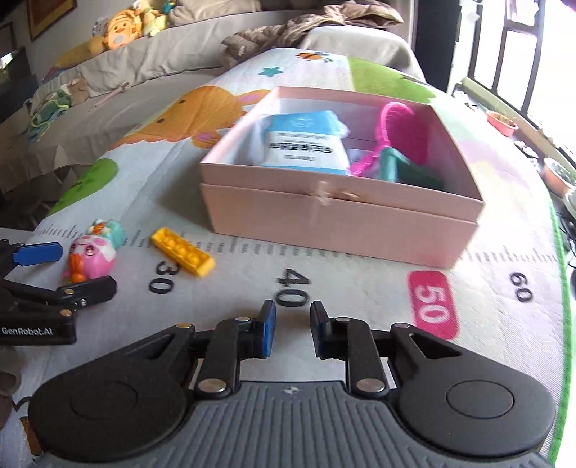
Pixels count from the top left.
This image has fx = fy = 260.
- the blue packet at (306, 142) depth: 19.2cm
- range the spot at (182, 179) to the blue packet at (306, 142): 16.4cm
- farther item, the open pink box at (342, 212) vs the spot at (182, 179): the spot at (182, 179)
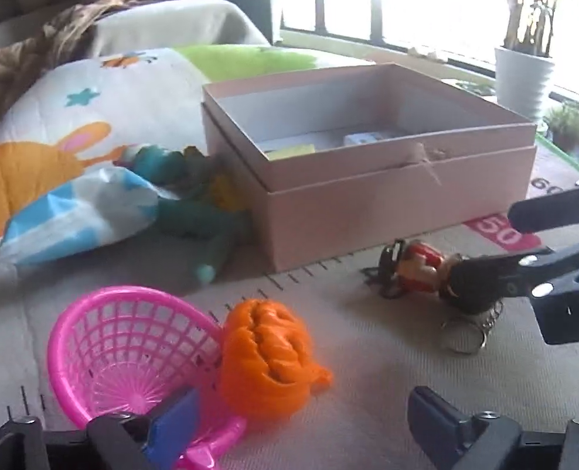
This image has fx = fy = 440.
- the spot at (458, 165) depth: 25.6cm
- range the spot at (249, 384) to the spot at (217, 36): 70.0cm
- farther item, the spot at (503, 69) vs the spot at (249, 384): the spot at (503, 69)
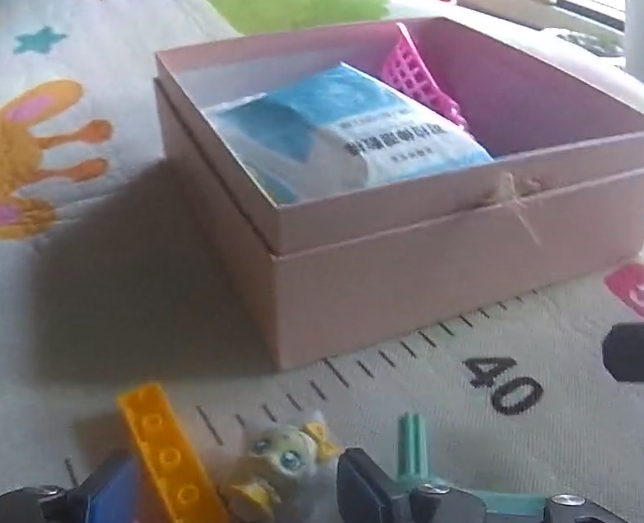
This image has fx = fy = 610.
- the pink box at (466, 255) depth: 22.7cm
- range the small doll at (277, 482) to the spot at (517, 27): 52.6cm
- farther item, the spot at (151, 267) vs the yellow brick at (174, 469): the spot at (151, 267)
